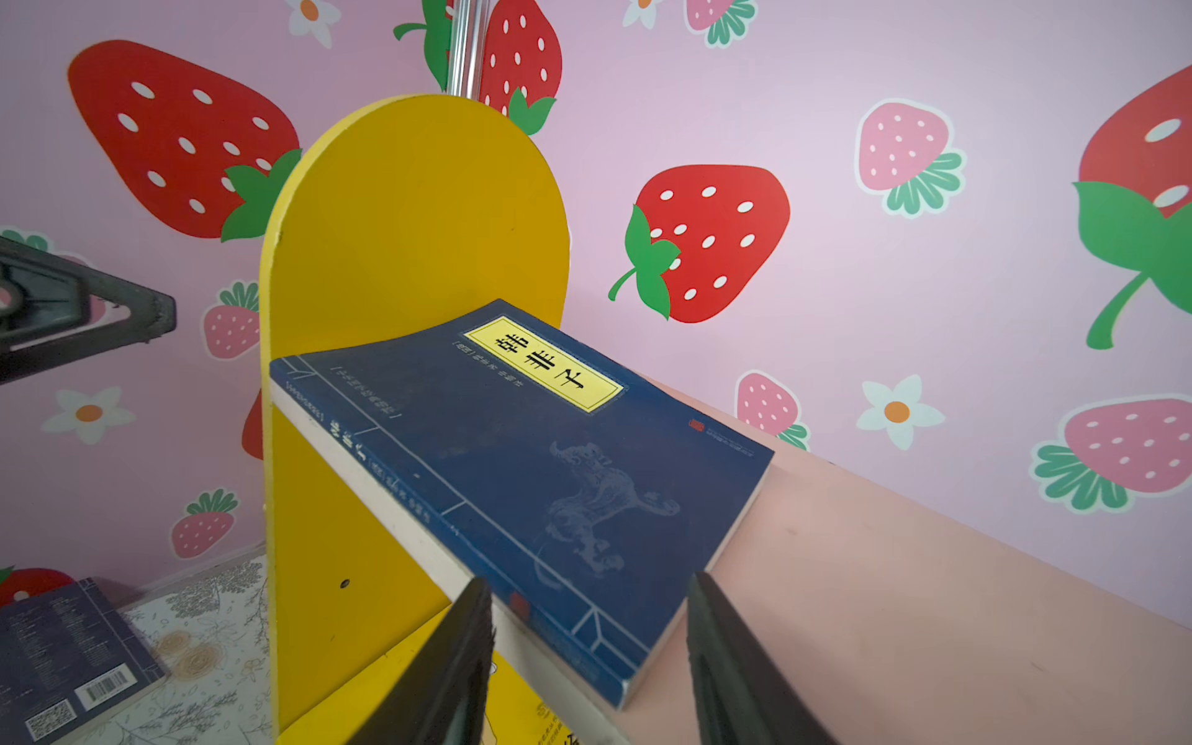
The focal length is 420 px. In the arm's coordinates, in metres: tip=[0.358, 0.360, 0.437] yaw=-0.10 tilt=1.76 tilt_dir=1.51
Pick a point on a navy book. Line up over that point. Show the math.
Navy book: at (548, 452)
Where the gripper would land: (572, 647)
Offset right in the picture ≈ -0.013 m
Offset up in the picture ≈ 0.069 m
Picture right, in the arm's axes = (cos(yaw), sin(yaw)) = (cos(-0.10), sin(-0.10)) = (0.995, -0.100)
Picture up, in the arm's axes = (-sin(yaw), cos(yaw)) = (0.100, 0.995)
Move = offset right · picture right + offset up · picture up = -0.013 · (0.995, -0.100) + 0.069 · (0.100, 0.995) = (-0.006, 0.070) m
Target = tip + move = (0.358, 0.360) + (-0.006, 0.070) = (0.352, 0.430) m
Length of the move = √((-0.006)² + 0.070²) = 0.070 m
Lined up already (within 0.02 m)? 0.070 ≥ 0.02, so no
